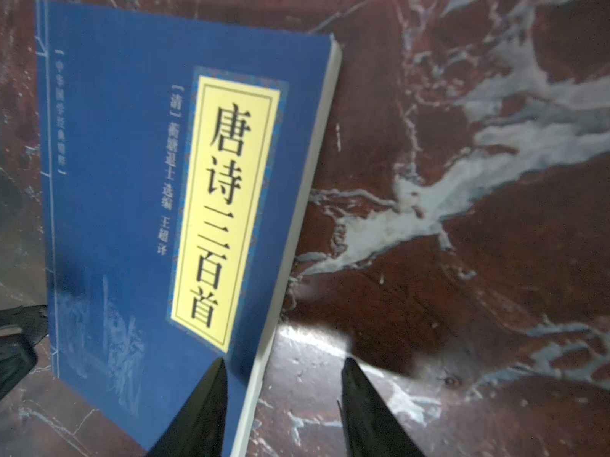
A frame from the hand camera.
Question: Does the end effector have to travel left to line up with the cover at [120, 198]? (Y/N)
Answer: Y

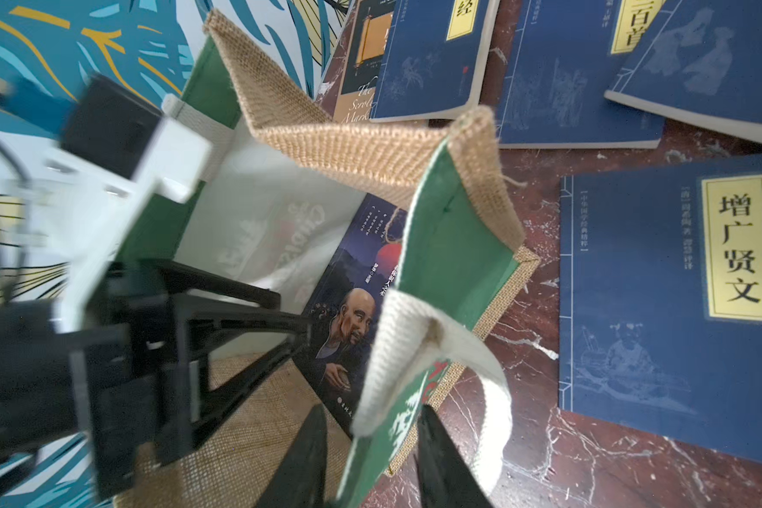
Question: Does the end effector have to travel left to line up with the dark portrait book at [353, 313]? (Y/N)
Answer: Y

